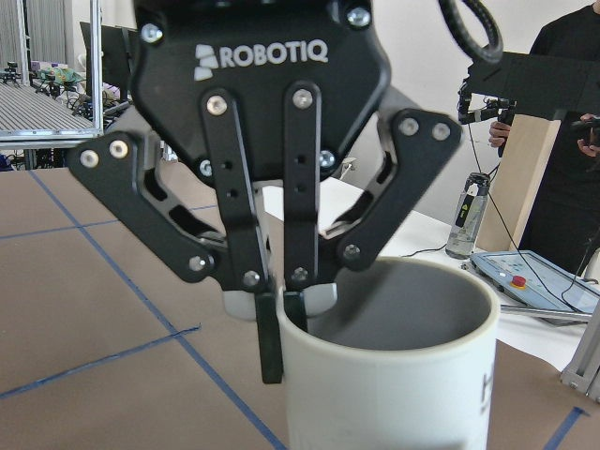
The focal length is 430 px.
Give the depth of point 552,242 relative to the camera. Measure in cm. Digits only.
146.3
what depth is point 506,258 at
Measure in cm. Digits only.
116.1
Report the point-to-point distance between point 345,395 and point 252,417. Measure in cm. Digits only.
36.9
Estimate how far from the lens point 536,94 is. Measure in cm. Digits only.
112.1
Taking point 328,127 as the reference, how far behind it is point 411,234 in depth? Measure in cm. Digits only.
118.4
